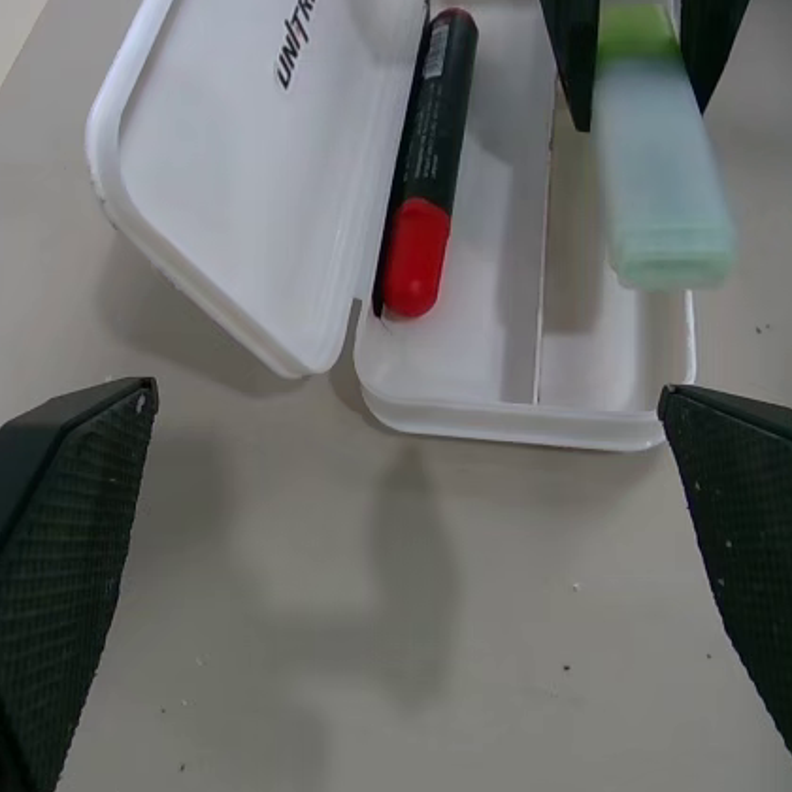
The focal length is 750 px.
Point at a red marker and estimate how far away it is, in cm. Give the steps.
Location: (423, 161)
Edge pixels: (405, 158), (457, 167)
Apparent size = √((457 - 405)² + (167 - 158)²) = 53 px
True size ≈ 1.6 cm
Depth = focal length × true size / apparent size = 750 × 1.6 / 53 = 22.6 cm
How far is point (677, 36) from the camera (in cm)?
18.8
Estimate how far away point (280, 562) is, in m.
0.185
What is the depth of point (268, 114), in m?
0.179
